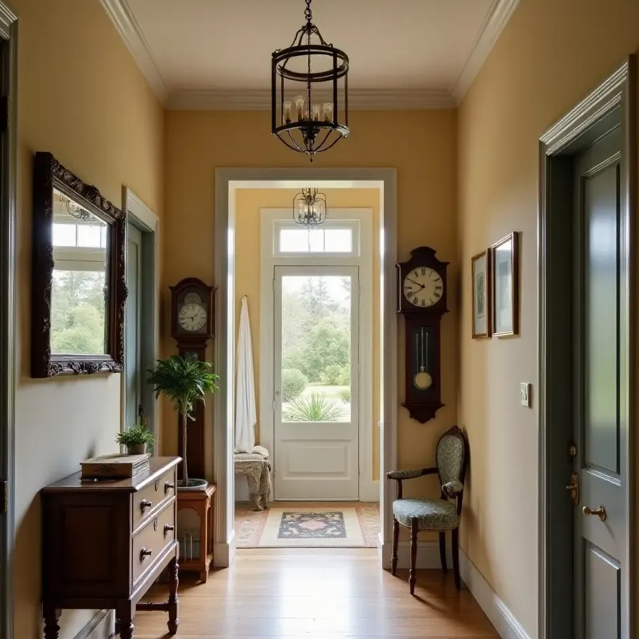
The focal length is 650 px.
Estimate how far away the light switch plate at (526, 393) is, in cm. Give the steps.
Edges: (525, 382), (526, 407)
Real size: about 11.0 cm
Size in the image = sqrt((526 - 525)^2 + (407 - 382)^2) = 25 px
Distance from the camera = focal length * real size / size in the image = 650 * 11.0 / 25 = 286.0 cm
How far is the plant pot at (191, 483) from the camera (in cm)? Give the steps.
Edges: (177, 484), (208, 484)
Real size: about 19.9 cm
Size in the image = 208 - 177 = 31 px
Distance from the camera = focal length * real size / size in the image = 650 * 19.9 / 31 = 417.3 cm
